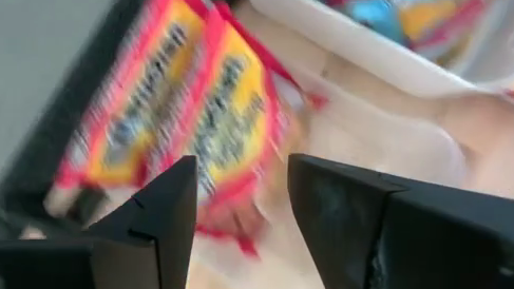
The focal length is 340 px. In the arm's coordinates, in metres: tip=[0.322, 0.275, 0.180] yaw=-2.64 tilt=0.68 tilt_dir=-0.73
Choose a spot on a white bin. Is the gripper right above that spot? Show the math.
White bin: at (506, 64)
Where the gripper would land: (276, 193)
Gap right in the image ≈ 0.153 m
Gap up in the image ≈ 0.080 m
Image right, in the arm's axes = (cos(yaw), sin(yaw)) = (cos(-2.64), sin(-2.64)) = (-0.877, -0.481)
Image up, in the arm's axes = (-sin(yaw), cos(yaw)) = (0.481, -0.877)
Move = gap right × image right + gap up × image up = 0.153 × (-0.877, -0.481) + 0.080 × (0.481, -0.877) = (-0.096, -0.144) m
Target = tip + move = (0.322, 0.275) + (-0.096, -0.144) = (0.226, 0.131) m
Length of the move = √((-0.096)² + (-0.144)²) = 0.173 m
Lined up (within 0.02 m)? 0.173 ≥ 0.02, so no
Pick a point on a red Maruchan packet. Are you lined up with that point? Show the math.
Red Maruchan packet: at (114, 136)
Where the gripper would land: (276, 193)
Gap right in the image ≈ -0.082 m
Gap up in the image ≈ 0.028 m
Image right, in the arm's axes = (cos(yaw), sin(yaw)) = (cos(-2.64), sin(-2.64)) = (-0.877, -0.481)
Image up, in the arm's axes = (-sin(yaw), cos(yaw)) = (0.481, -0.877)
Move = gap right × image right + gap up × image up = -0.082 × (-0.877, -0.481) + 0.028 × (0.481, -0.877) = (0.085, 0.015) m
Target = tip + move = (0.322, 0.275) + (0.085, 0.015) = (0.407, 0.290) m
Length of the move = √(0.085² + 0.015²) = 0.086 m
Lined up (within 0.02 m)? 0.086 ≥ 0.02, so no
